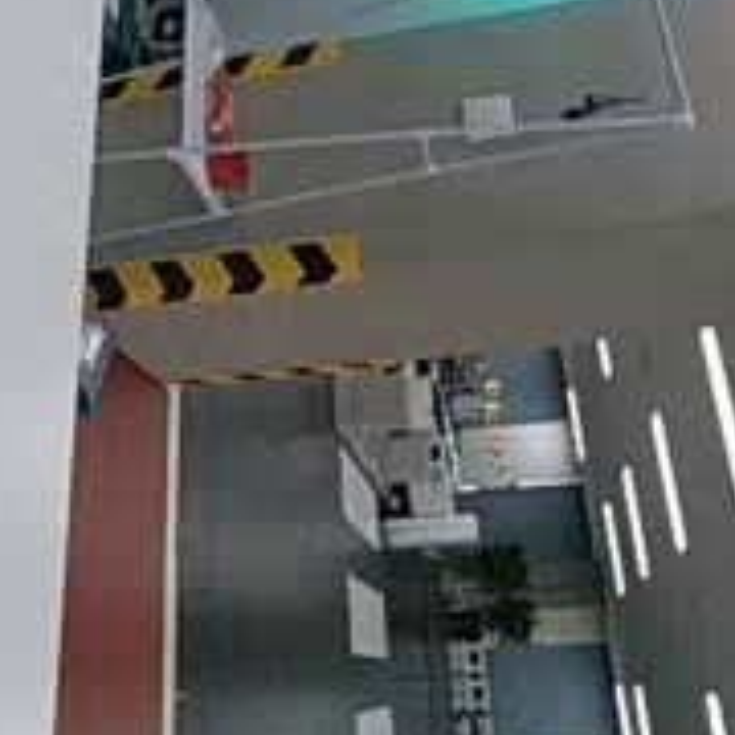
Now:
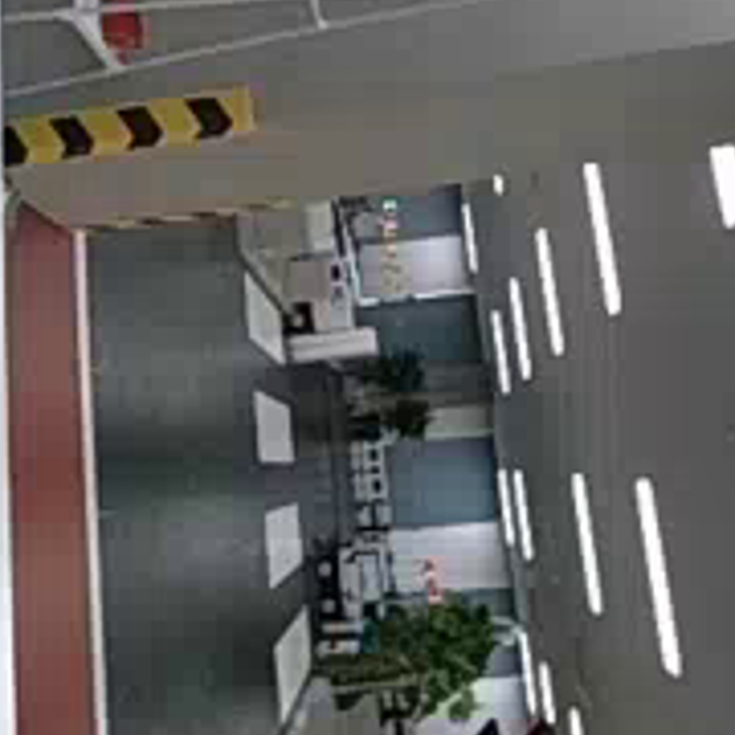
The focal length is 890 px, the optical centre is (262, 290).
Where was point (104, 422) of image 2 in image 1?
[186, 598]
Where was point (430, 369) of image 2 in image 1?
[536, 564]
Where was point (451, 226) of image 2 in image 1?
[555, 411]
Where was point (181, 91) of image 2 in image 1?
[285, 237]
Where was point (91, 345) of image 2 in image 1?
[179, 507]
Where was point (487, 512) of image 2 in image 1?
[604, 733]
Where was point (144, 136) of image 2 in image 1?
[245, 282]
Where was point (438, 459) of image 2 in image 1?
[546, 667]
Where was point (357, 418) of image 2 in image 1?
[455, 615]
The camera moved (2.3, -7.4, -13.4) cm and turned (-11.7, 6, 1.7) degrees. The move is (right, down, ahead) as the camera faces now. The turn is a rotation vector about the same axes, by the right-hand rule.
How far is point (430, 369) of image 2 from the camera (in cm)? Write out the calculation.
Same point in image 1: (536, 564)
Lens distortion: small
Corrected for the turn = (536, 564) rotated by (11.7, -6, -1.7) degrees = (433, 364)
Disparity in y = 364 - 369 = -5 px, too small to triangulate
Depth ≈ 1055.6 cm
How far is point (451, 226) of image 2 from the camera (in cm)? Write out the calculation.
Same point in image 1: (555, 411)
Lens distortion: small
Corrected for the turn = (555, 411) rotated by (11.7, -6, -1.7) degrees = (454, 220)
Disparity in y = 220 - 226 = -6 px, too small to triangulate
Depth ≈ 1034.2 cm
